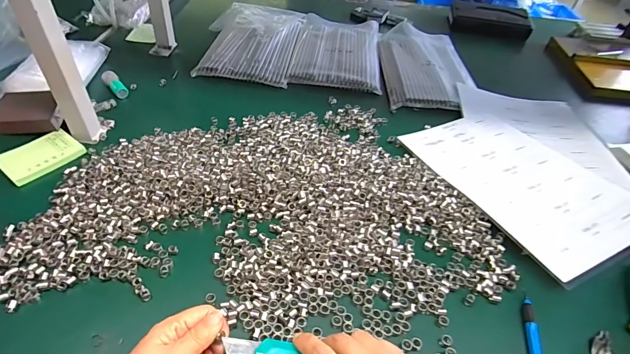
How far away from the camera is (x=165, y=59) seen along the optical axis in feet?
2.503

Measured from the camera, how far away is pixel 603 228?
481 mm

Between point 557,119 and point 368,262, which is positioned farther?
point 557,119

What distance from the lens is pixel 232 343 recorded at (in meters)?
0.289

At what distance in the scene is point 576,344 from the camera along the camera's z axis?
0.387 metres

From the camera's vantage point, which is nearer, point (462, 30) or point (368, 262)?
point (368, 262)

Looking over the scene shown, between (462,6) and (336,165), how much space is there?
80.2cm

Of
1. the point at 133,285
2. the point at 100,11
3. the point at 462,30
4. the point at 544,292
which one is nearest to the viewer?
the point at 133,285

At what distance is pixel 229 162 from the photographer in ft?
1.670

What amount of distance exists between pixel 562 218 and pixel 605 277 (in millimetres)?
83

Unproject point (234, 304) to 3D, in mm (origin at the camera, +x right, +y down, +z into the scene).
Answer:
(-82, 130, 365)

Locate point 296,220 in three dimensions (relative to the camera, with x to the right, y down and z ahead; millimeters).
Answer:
(-23, 55, 452)

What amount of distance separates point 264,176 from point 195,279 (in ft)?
0.513

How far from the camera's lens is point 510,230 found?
0.470 m

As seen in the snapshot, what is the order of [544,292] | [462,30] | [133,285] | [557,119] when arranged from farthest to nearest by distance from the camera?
[462,30] → [557,119] → [544,292] → [133,285]

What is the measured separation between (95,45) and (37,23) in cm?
31.5

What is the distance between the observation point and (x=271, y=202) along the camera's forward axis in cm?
46.9

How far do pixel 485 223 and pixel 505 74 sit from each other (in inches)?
29.40

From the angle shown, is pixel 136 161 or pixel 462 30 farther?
pixel 462 30

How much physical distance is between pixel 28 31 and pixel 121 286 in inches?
12.85

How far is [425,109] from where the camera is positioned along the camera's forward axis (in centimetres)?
70.1

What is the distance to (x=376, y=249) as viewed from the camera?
1.421 feet

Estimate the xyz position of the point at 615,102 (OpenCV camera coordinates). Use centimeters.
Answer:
(66.0, -16.4, 83.8)
